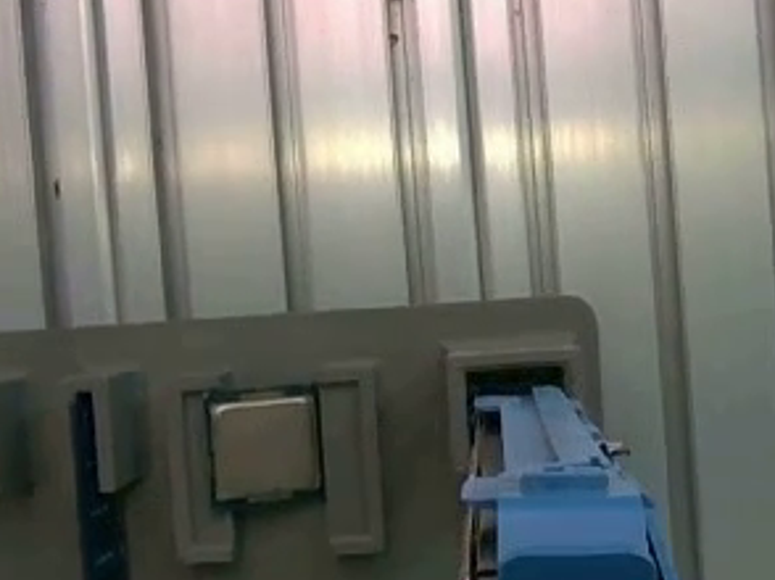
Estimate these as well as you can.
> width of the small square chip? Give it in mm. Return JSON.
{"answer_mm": 32}
